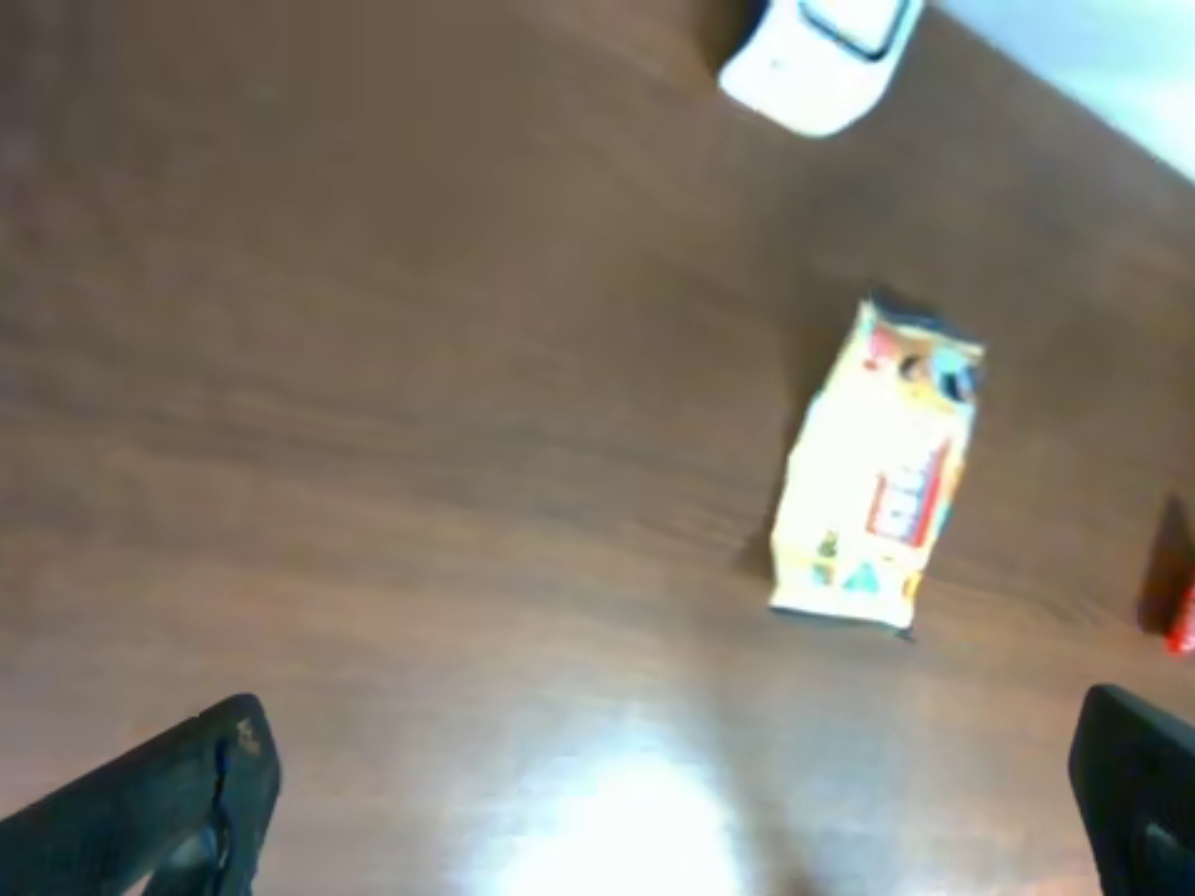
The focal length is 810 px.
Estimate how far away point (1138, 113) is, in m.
0.672
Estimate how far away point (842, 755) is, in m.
0.571
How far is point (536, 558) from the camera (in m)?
0.462
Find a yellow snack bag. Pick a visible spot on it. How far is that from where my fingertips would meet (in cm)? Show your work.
Where the fingertips would meet: pixel (671, 736), depth ~ 9.5 cm
Yellow snack bag: pixel (885, 436), depth ~ 54.2 cm
Forward = object depth - fingertip depth = 54.2 - 9.5 = 44.7 cm
Right of the fingertips ~ 13.8 cm
Down from the fingertips ~ -4.3 cm
Distance = sqrt(forward**2 + right**2 + down**2) = sqrt(44.7**2 + 13.8**2 + (-4.3)**2) = 47.0 cm
